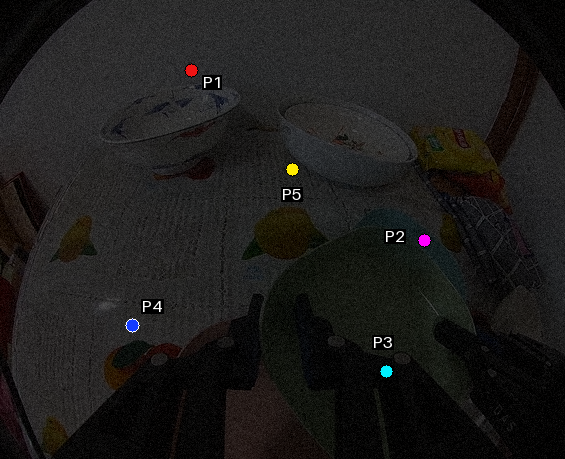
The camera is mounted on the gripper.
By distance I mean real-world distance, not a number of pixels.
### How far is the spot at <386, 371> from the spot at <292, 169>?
25.1 cm

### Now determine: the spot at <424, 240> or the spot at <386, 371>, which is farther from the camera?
the spot at <424, 240>

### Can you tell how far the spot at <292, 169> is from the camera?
26.8 cm

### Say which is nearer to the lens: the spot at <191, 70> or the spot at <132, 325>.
the spot at <132, 325>

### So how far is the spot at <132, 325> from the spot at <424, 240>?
29.1 cm

